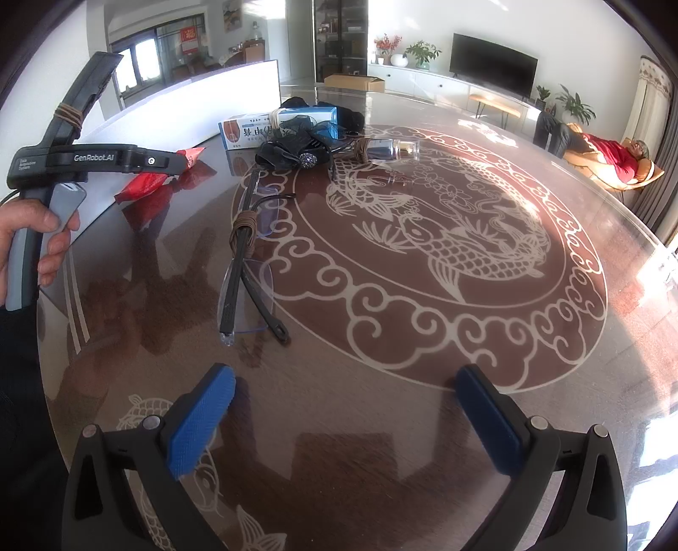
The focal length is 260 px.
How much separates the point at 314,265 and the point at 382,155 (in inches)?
5.28

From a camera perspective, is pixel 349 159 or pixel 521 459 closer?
pixel 521 459

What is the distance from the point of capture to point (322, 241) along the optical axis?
0.160 metres

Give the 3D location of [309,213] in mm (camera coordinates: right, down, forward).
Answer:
(-25, -54, 178)

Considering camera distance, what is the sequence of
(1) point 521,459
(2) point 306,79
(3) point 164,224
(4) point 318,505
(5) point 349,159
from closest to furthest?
1. (1) point 521,459
2. (4) point 318,505
3. (3) point 164,224
4. (5) point 349,159
5. (2) point 306,79

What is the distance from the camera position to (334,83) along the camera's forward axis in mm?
2246

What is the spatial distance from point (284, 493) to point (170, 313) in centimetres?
11.6

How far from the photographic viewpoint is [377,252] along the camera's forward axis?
0.510ft

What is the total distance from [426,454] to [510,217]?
0.193 meters

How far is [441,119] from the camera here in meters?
0.343

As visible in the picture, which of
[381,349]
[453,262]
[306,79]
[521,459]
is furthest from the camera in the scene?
[306,79]

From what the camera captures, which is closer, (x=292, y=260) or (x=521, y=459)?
(x=521, y=459)

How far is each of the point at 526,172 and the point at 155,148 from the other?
484 mm

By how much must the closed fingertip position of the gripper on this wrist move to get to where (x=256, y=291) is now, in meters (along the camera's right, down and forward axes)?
(-0.049, -0.036, 0.005)

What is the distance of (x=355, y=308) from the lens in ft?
0.433

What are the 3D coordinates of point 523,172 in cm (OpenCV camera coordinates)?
(22.4, -14.7, 24.5)

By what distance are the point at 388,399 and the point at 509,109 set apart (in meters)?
2.658

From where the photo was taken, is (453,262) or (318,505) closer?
(318,505)

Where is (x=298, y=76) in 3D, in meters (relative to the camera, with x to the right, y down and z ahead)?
(-0.688, -3.150, 2.837)

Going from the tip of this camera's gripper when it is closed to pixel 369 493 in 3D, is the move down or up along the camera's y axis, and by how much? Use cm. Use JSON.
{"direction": "down", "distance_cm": 4.5}

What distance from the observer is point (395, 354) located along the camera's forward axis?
11.7 cm

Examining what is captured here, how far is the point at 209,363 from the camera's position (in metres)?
0.113

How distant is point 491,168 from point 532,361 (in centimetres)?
22.8

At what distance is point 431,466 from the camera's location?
86 millimetres

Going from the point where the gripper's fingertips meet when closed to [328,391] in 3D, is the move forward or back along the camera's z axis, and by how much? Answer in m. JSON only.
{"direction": "back", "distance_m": 0.022}

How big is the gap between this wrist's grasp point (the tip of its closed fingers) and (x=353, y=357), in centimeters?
1.4

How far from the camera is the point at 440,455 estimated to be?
0.290 ft
